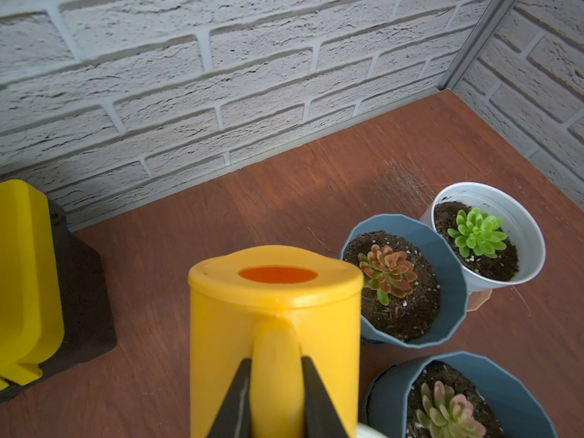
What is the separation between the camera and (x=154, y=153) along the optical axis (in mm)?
377

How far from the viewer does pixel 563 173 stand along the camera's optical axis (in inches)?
21.16

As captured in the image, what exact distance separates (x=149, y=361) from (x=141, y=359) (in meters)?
0.011

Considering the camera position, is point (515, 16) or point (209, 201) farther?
point (515, 16)

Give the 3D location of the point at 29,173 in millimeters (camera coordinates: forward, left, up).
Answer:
(300, 341, 56)

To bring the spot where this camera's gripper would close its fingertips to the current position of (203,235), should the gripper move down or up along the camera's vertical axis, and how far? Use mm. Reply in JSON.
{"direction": "up", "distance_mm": 26}

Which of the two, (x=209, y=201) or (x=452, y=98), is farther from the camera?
(x=452, y=98)

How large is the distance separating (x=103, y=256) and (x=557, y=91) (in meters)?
0.852

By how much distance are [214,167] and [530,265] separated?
1.574 feet

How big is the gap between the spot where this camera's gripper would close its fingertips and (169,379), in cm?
29.6

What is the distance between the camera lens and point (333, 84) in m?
0.466

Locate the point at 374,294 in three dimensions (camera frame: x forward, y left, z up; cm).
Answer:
(29.4, -9.7, -8.3)

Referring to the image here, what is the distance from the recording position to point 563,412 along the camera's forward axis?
341 millimetres

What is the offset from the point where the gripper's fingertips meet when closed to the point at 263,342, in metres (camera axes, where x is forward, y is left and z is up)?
(-0.029, 0.002, 0.022)

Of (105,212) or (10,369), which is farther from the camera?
(105,212)

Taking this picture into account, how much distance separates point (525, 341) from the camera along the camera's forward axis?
37.6 centimetres

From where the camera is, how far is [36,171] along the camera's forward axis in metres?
0.302

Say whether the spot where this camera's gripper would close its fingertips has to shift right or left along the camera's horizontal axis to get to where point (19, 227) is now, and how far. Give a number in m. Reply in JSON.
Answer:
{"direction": "left", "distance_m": 0.251}

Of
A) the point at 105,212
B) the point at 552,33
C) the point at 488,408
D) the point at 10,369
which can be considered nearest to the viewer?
the point at 10,369

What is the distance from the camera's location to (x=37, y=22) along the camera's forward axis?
216 millimetres

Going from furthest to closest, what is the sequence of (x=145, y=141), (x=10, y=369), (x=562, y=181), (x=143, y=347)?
1. (x=562, y=181)
2. (x=145, y=141)
3. (x=143, y=347)
4. (x=10, y=369)

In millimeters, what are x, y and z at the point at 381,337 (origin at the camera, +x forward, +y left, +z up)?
(244, -87, -109)

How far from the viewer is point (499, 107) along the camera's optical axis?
1.932 ft

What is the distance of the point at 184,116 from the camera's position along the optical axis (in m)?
0.357

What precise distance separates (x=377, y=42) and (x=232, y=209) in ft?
1.221

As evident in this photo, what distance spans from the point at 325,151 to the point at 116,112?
34.7cm

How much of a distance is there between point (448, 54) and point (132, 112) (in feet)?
2.136
